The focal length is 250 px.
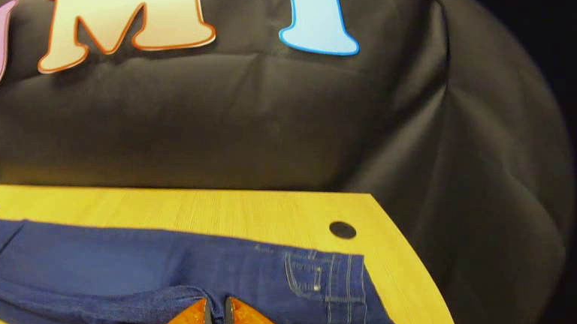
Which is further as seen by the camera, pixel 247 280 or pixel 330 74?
pixel 330 74

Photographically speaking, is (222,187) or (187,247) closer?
(187,247)

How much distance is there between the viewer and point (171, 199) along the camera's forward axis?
42.6 centimetres

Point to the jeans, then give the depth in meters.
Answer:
[127, 268], 0.237 meters

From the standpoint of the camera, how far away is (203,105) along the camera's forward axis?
41.6 cm

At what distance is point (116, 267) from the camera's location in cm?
23.2

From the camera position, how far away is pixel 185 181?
0.477 m

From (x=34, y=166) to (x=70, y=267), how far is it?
14.15 inches

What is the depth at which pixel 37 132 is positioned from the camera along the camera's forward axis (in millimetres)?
303

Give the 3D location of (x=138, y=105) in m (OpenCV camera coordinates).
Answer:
(-0.270, -0.135, 0.380)

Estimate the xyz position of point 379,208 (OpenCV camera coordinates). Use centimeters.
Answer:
(22.5, 11.6, 54.5)

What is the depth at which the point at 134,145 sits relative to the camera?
16.05 inches

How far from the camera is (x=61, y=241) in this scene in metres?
0.233

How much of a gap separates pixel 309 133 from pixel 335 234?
0.778 feet

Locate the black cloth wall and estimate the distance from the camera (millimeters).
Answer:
[187, 125], 423 millimeters

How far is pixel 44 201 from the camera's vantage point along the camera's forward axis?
1.016 feet

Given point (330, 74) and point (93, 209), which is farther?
point (330, 74)

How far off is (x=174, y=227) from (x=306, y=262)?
0.225 metres

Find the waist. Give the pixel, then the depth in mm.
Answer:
(330, 283), 294 mm

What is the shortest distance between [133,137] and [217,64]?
232mm
